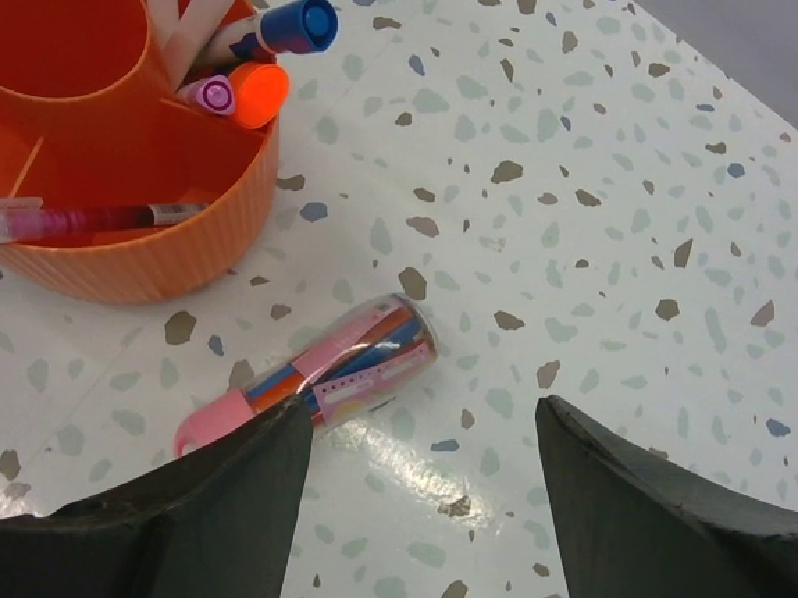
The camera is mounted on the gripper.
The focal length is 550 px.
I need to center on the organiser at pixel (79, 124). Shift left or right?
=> left
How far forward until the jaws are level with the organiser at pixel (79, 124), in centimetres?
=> about 9.7 centimetres
